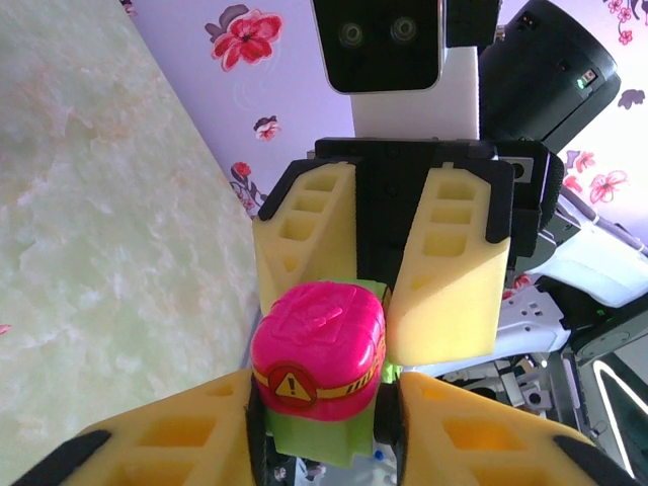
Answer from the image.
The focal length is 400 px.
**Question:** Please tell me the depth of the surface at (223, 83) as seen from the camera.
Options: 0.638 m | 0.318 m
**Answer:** 0.638 m

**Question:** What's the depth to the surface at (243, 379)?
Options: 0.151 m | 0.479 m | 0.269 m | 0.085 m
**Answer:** 0.085 m

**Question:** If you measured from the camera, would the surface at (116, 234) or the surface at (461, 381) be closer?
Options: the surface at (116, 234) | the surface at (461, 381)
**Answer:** the surface at (116, 234)

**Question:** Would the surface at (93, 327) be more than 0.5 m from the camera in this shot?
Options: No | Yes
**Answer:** No

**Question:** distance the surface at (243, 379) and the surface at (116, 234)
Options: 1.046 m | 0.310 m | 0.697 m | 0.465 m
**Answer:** 0.310 m

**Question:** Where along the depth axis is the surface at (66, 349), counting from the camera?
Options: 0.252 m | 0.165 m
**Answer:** 0.252 m

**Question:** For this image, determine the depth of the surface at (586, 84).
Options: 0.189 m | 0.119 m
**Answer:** 0.189 m

